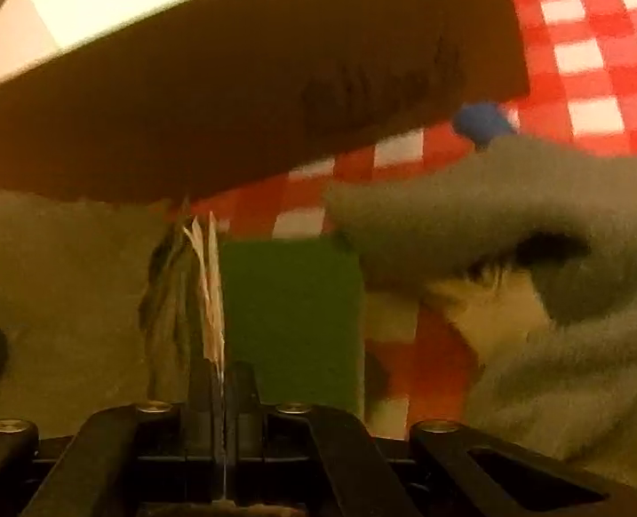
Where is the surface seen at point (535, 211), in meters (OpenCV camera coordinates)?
(0.075, -0.015, 0.220)

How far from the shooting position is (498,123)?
27.4 cm

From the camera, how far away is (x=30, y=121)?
32.9 centimetres

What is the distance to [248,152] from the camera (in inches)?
14.26

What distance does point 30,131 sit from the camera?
1.097ft

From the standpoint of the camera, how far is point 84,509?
0.07 metres

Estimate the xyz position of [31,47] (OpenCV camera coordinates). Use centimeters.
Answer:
(-23.5, -17.5, 49.3)

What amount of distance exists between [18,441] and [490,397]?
16.1 cm

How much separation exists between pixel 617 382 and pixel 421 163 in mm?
173

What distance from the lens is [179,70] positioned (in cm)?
31.9

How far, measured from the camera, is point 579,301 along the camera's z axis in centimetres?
22.2

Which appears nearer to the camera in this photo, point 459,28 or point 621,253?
point 621,253

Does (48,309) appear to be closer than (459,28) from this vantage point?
Yes

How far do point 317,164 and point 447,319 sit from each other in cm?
14.6

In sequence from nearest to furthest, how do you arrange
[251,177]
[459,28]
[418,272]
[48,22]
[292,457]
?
[292,457] < [418,272] < [459,28] < [251,177] < [48,22]

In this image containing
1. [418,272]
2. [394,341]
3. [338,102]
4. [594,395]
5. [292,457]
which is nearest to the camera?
[292,457]

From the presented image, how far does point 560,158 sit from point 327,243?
10.2 cm

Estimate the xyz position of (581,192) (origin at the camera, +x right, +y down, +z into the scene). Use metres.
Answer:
(0.094, -0.022, 0.222)

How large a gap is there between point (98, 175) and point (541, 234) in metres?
0.25

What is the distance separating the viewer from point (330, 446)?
0.287 feet

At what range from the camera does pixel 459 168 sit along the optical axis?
0.27 metres

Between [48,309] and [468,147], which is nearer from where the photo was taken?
[48,309]

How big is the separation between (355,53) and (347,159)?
0.211ft
